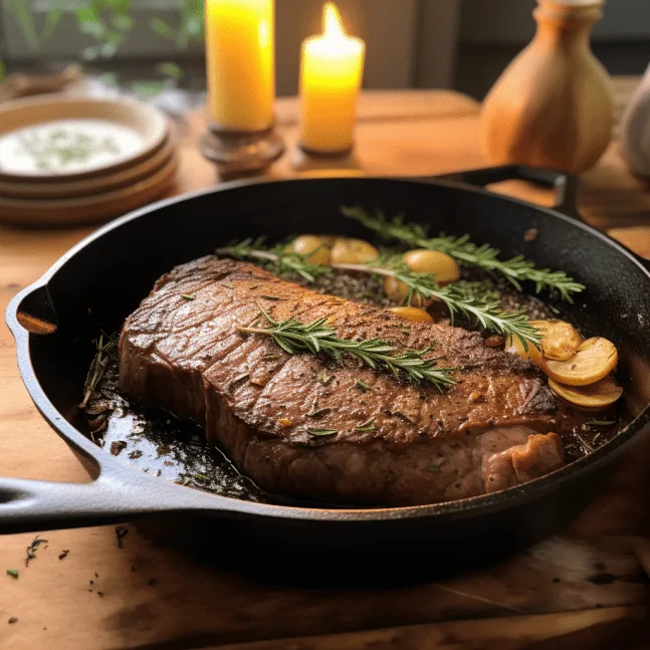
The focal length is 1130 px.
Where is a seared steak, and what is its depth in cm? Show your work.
Location: (334, 393)
Opposite edges: (123, 333), (563, 459)
Span in pixels = √((563 − 123)² + (459 − 333)²) = 458 px
Actual span ≈ 20.6 cm
Depth = focal length × actual span ÷ span in pixels = 1130 × 20.6 ÷ 458 = 50.8 cm
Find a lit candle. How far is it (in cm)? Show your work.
Location: (331, 86)
Opposite edges: (325, 153), (335, 6)
Span in pixels = √((335 − 325)² + (153 − 6)²) = 147 px
Actual span ≈ 9.9 cm
Depth = focal length × actual span ÷ span in pixels = 1130 × 9.9 ÷ 147 = 76.1 cm
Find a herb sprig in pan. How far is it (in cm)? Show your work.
Location: (415, 284)
Opposite edges: (219, 248), (535, 330)
Span in pixels = √((535 − 219)² + (330 − 248)²) = 326 px
Actual span ≈ 17.1 cm
Depth = focal length × actual span ÷ span in pixels = 1130 × 17.1 ÷ 326 = 59.3 cm
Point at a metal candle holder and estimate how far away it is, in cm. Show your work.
Location: (241, 150)
Opposite edges: (201, 150), (283, 150)
Span in pixels = 283 − 201 = 82 px
Actual span ≈ 5.7 cm
Depth = focal length × actual span ÷ span in pixels = 1130 × 5.7 ÷ 82 = 78.5 cm
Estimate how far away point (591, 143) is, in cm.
75.6
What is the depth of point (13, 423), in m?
0.57
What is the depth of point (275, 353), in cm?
52.8
